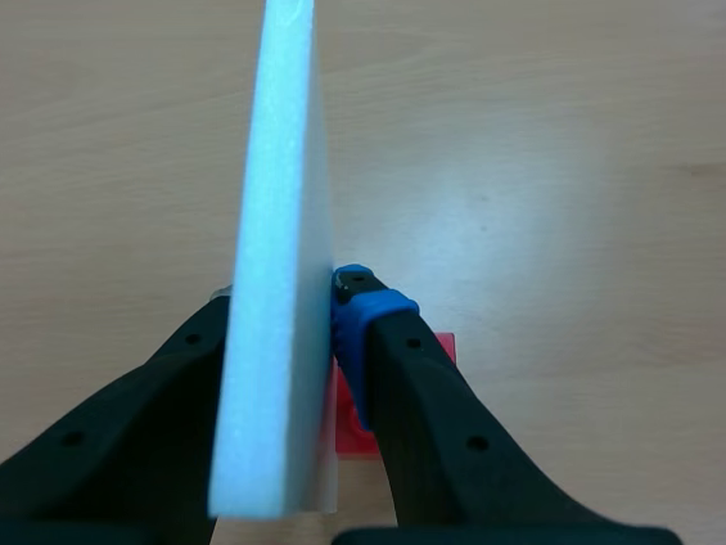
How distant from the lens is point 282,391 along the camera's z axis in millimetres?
64

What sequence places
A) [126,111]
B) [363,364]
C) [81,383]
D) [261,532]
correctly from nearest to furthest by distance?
[363,364] → [261,532] → [81,383] → [126,111]

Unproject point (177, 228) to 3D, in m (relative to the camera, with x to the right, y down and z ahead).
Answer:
(-0.073, -0.018, 0.199)

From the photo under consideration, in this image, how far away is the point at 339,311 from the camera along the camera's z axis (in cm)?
11.1

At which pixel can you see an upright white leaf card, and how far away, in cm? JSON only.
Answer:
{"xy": [284, 224], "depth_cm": 7.2}

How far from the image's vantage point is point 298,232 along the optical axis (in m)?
0.073

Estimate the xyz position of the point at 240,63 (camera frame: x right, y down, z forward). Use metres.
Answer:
(-0.058, -0.099, 0.238)

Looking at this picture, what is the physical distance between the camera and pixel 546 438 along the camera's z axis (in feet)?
0.533

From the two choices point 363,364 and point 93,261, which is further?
point 93,261

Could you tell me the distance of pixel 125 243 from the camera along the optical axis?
197mm

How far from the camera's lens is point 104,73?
23.7 cm

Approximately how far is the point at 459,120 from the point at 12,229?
0.191 meters

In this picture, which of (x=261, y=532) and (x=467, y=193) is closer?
(x=261, y=532)

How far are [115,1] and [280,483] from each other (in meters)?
0.285

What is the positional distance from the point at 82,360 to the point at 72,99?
128 millimetres

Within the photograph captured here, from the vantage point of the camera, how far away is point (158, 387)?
0.248 ft

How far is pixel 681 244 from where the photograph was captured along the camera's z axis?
0.632ft
